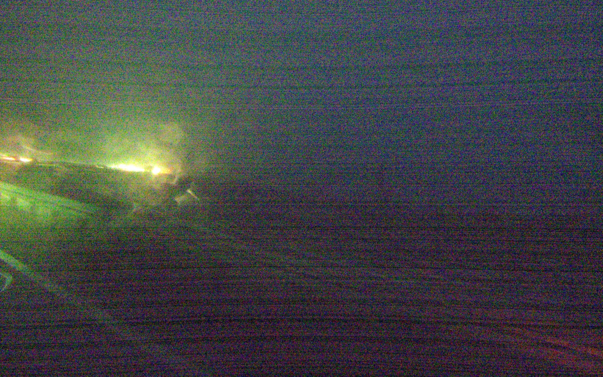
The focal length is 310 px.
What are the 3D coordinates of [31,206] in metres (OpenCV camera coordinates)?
(-7.46, 0.25, 8.53)

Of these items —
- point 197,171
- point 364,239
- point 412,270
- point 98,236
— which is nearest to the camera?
point 197,171

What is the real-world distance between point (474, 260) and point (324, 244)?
33.5 ft

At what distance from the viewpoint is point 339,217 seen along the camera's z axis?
38132 mm

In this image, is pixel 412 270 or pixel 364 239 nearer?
pixel 412 270

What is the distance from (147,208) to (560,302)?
17965 millimetres

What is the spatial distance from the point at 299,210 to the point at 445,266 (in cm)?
2544

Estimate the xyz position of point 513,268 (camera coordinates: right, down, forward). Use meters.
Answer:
(11.79, 3.84, 17.36)

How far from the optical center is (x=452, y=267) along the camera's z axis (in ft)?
45.7

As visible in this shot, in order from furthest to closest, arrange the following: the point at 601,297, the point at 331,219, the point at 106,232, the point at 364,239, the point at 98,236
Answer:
the point at 331,219, the point at 364,239, the point at 601,297, the point at 106,232, the point at 98,236

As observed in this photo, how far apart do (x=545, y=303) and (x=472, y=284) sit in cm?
189

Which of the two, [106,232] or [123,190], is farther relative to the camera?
[123,190]

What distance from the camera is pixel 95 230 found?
7.07 m

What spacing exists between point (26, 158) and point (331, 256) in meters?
72.0

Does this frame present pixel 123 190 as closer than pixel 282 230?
No

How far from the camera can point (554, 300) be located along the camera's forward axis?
33.5 ft

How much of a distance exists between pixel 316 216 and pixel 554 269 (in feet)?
64.4

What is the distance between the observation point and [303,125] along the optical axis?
1301mm

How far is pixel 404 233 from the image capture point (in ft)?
93.5

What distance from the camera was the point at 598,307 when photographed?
32.1 ft

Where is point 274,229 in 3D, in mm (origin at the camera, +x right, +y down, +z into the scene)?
(-1397, 1548, 15457)

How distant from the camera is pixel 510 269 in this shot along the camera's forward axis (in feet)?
55.4

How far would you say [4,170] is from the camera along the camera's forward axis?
18.1 metres
